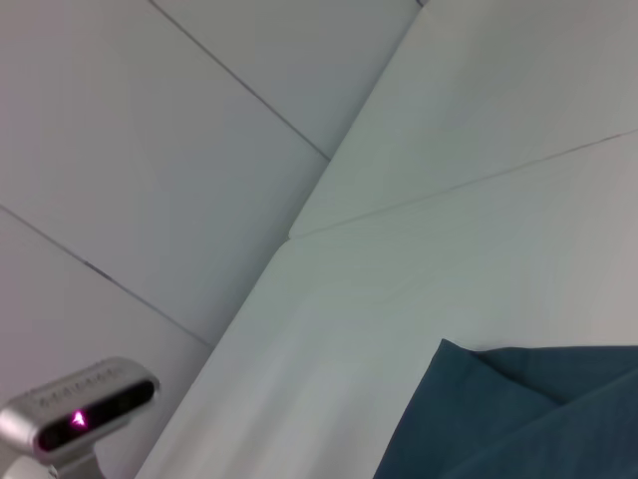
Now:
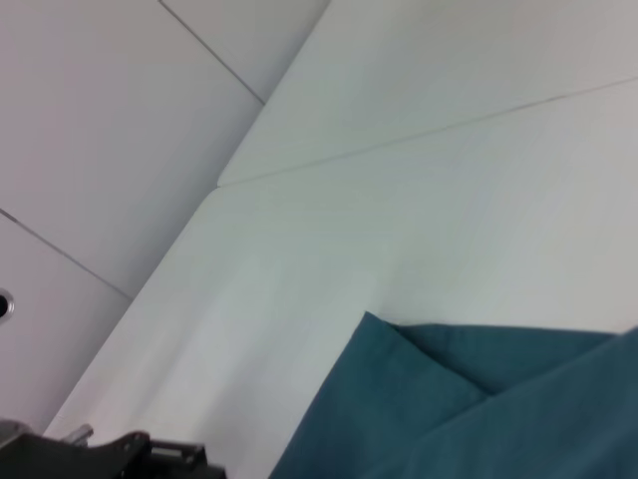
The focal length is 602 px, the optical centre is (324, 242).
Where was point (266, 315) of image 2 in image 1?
[344, 352]
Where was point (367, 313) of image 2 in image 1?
[444, 340]
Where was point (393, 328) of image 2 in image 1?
[469, 353]
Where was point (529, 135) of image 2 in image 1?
[589, 167]
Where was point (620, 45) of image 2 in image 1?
out of view
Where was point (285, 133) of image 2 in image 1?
[350, 183]
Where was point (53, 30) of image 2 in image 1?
[139, 105]
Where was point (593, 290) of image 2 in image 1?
out of view
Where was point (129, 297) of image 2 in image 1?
[209, 346]
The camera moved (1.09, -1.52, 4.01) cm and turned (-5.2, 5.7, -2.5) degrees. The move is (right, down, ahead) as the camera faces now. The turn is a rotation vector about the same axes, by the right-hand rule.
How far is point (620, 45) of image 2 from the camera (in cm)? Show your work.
In image 1: out of view, so can't triangulate
Depth by eye ~ 46.0 cm
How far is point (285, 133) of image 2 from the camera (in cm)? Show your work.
In image 1: (350, 183)
Lens distortion: small
With the camera's turn undone = (350, 183) rotated by (5.2, -5.7, 2.5) degrees = (294, 127)
Shift in x = 294 - 285 = 9 px, too small to triangulate
Depth by eye ~ 86.9 cm
